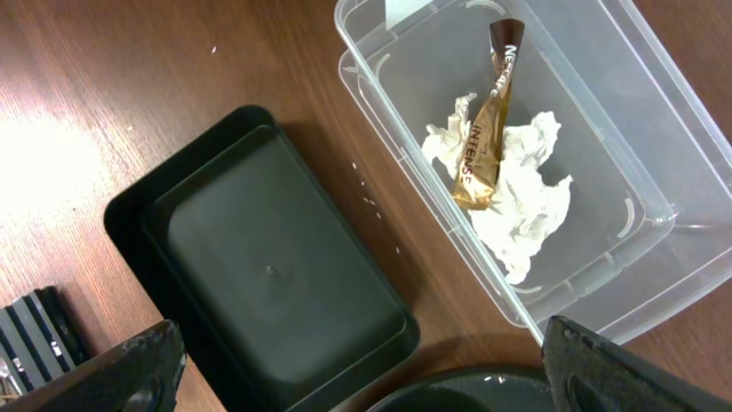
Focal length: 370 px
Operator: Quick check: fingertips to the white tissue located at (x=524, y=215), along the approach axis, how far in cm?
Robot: I'd say 23.1 centimetres.
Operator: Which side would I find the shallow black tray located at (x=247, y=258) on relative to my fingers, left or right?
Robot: Hmm, left.
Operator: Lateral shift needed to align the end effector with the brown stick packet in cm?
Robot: For the brown stick packet: 9.8 centimetres right.
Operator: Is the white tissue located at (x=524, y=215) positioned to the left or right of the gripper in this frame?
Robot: Should be right.
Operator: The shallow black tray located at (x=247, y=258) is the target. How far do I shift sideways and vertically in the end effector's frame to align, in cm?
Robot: Shift 11.9 centimetres left and 13.7 centimetres down.
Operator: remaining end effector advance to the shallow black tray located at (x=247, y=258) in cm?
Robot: 23.9 centimetres.
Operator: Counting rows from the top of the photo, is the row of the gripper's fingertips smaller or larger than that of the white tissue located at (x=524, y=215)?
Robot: The row number is larger for the gripper's fingertips.
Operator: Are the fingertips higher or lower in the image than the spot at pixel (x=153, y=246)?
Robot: The fingertips are lower in the image.
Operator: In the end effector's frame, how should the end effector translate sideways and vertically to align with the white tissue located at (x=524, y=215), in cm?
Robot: You'd move 14.5 centimetres right and 8.5 centimetres down.
